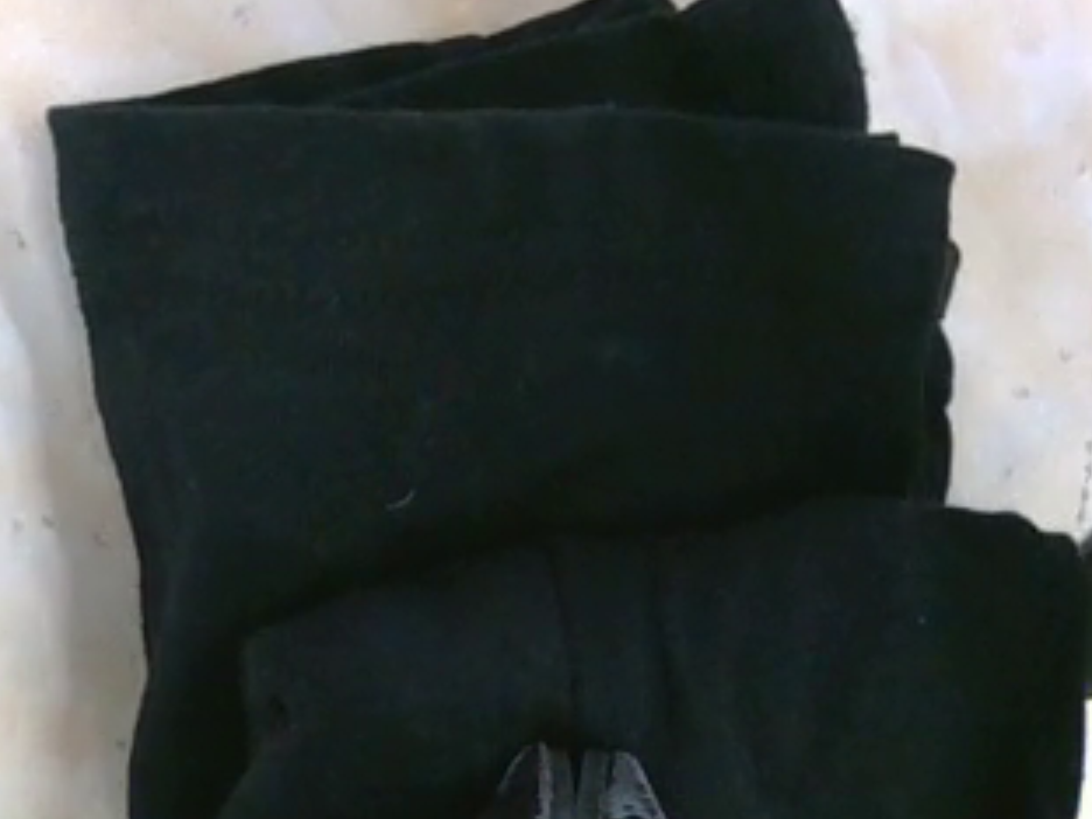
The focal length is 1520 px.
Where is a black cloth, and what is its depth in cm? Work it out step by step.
Position in the image: (512, 281)
Edge pixels: (141, 584), (941, 494)
Span in pixels = √((941 - 141)² + (584 - 494)²) = 805 px
Real span ≈ 8.3 cm
Distance = focal length · real span / span in pixels = 1520 · 8.3 / 805 = 15.7 cm
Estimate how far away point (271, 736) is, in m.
0.136
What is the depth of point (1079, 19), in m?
0.214
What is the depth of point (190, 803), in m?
0.147
